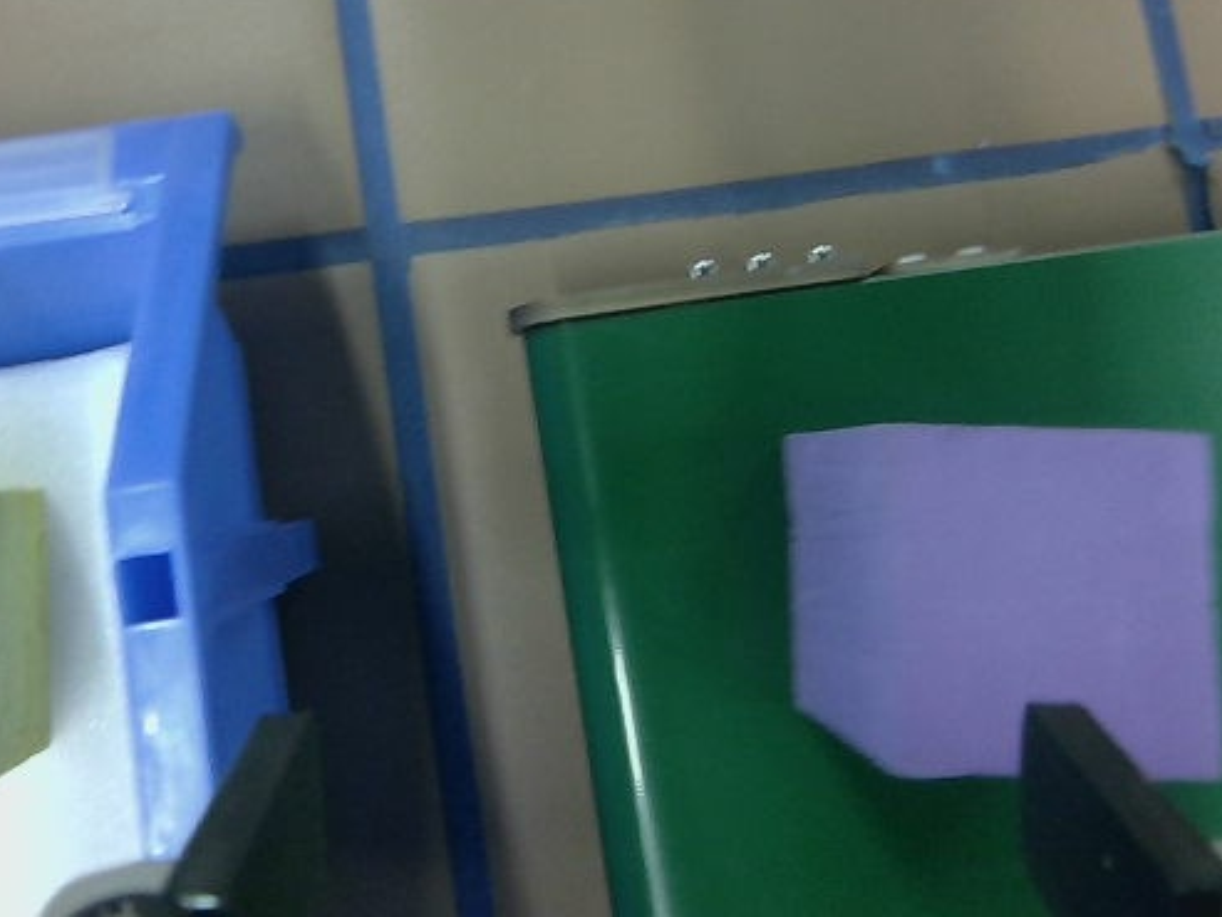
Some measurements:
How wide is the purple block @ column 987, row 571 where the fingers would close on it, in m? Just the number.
0.087
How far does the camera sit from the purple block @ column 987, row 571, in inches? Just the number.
9.1
